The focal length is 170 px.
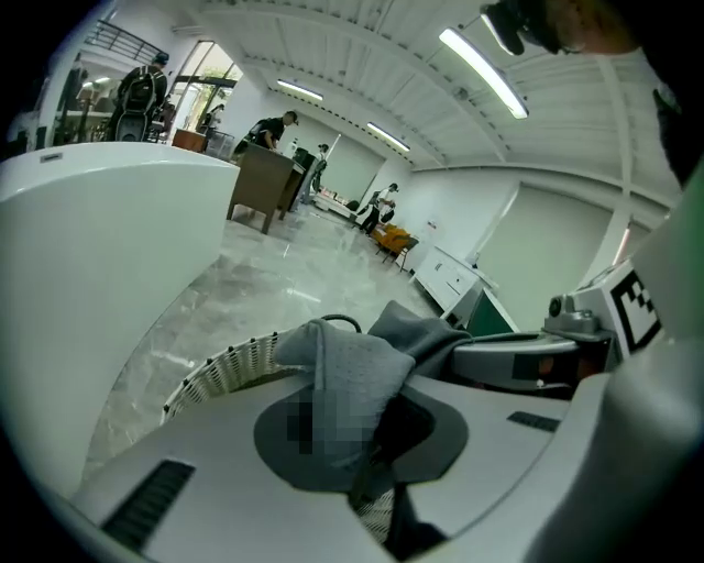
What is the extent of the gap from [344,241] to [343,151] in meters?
3.639

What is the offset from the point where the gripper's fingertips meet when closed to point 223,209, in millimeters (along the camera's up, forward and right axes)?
(451, 608, -716)

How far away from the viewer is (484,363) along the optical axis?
0.327 feet

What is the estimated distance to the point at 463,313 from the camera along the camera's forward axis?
6.418ft

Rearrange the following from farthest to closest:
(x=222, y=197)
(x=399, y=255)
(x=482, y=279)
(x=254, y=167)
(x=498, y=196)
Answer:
(x=399, y=255) > (x=498, y=196) > (x=482, y=279) > (x=254, y=167) > (x=222, y=197)

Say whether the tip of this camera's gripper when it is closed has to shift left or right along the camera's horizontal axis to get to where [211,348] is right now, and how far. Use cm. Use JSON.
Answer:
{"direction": "left", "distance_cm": 53.6}

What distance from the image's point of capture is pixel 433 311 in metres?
2.171

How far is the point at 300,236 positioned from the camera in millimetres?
1915

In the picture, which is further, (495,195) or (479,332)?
(495,195)

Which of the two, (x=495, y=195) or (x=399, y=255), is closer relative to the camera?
(x=495, y=195)

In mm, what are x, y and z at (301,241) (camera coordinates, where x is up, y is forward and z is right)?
(475, 1813, -606)

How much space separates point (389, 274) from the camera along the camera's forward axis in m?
2.550

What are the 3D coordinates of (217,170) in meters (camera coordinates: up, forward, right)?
(0.473, 0.501, -0.581)

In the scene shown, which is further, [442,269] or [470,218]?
[470,218]

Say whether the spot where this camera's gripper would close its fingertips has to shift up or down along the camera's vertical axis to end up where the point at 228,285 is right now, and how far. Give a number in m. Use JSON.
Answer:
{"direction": "up", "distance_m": 0.041}

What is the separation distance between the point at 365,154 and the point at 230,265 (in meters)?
5.334

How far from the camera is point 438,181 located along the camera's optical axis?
359.1 cm

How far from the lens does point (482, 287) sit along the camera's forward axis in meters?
1.732

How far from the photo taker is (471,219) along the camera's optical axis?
2.518 m

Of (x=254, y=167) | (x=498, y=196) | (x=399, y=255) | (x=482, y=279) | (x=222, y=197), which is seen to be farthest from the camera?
(x=399, y=255)

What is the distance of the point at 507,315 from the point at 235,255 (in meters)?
2.639

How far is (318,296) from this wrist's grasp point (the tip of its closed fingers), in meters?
1.053

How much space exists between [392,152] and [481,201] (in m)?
3.447

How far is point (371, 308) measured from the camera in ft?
4.493

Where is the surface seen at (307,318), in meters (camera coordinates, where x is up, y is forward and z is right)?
(-0.198, 0.901, -0.267)

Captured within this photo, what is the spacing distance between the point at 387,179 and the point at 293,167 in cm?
446.9

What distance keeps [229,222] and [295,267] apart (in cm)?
83.7
